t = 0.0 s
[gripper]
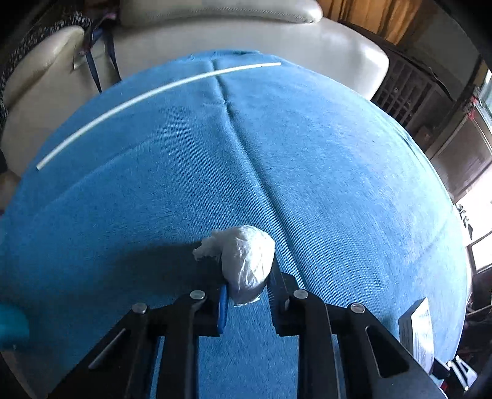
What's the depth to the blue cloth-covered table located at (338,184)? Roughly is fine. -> ~0.19m
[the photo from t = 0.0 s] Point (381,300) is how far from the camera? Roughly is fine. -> ~0.13m
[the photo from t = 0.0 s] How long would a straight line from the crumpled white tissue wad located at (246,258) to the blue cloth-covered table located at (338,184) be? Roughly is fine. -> ~0.15m
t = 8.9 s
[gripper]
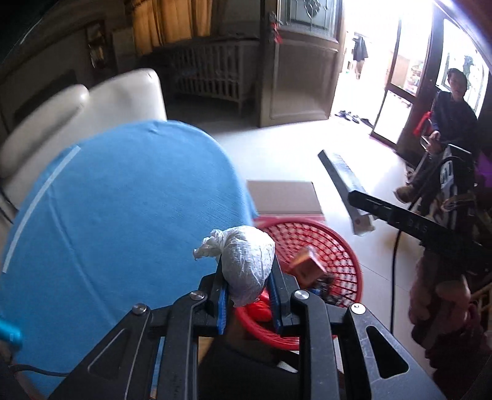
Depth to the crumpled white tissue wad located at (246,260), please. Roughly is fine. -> ~0.09m
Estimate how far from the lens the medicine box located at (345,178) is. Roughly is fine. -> ~0.20m
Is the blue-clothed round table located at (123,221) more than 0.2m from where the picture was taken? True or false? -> true
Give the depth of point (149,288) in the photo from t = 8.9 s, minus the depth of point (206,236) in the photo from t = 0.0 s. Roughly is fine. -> 0.08m
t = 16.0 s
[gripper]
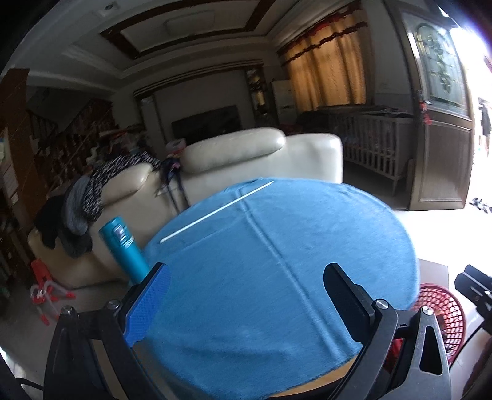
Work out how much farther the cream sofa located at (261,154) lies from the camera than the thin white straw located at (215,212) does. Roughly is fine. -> ~0.13m
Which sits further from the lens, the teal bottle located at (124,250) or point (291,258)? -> point (291,258)
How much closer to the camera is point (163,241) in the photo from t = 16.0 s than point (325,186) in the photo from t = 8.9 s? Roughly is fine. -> 0.56m
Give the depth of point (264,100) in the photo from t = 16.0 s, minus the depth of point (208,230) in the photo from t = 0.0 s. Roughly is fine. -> 4.08m
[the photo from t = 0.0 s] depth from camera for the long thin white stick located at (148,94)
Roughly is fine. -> ~0.26m
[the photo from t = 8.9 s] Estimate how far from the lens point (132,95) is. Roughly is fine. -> ~0.60m
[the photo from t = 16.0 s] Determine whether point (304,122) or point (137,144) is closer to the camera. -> point (137,144)
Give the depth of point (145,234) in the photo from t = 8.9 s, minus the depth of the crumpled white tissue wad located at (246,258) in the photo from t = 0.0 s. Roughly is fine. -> 0.18m
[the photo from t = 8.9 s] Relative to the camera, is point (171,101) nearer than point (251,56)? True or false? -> false
